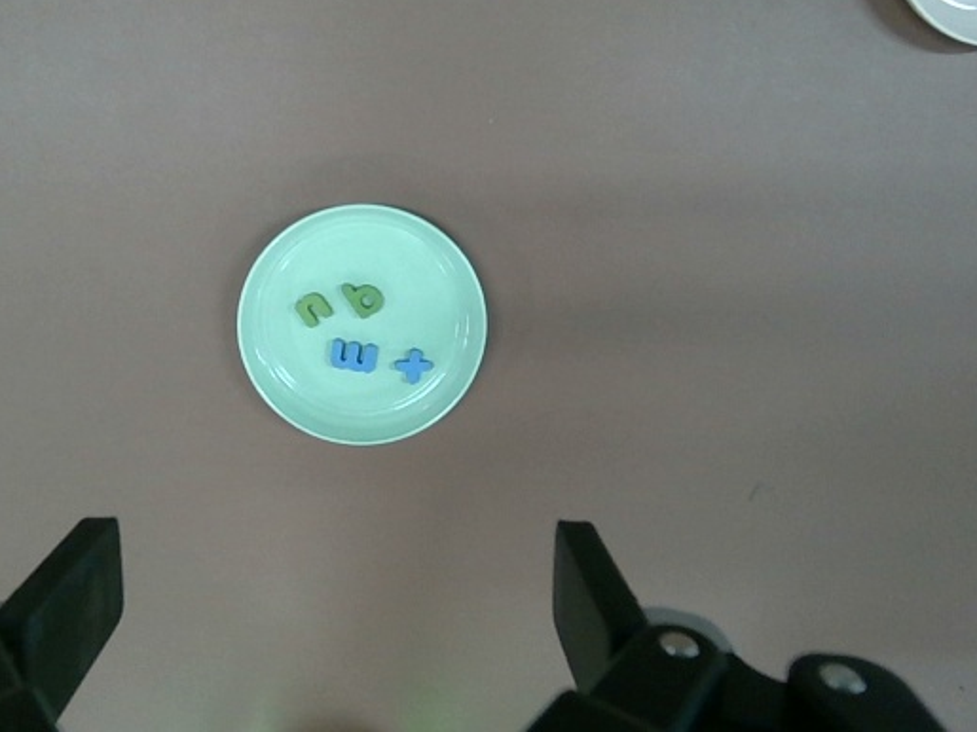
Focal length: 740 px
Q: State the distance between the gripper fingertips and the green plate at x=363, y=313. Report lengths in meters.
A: 0.446 m in a straight line.
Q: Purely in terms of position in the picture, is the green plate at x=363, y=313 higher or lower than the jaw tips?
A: The green plate at x=363, y=313 is higher in the picture.
